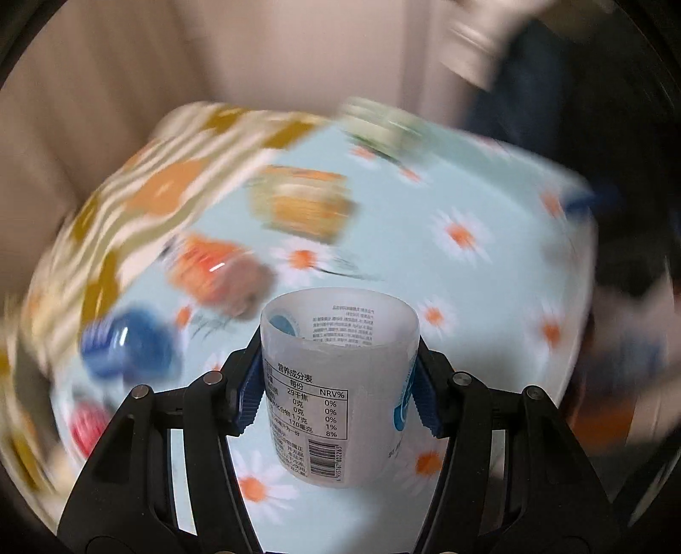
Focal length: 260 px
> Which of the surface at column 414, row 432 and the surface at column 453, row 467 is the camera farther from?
surface at column 414, row 432
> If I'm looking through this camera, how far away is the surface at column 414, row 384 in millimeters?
92
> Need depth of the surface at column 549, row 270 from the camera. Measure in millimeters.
208
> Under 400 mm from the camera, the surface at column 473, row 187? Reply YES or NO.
YES
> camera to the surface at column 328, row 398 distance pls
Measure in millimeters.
69
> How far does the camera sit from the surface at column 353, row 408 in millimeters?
70
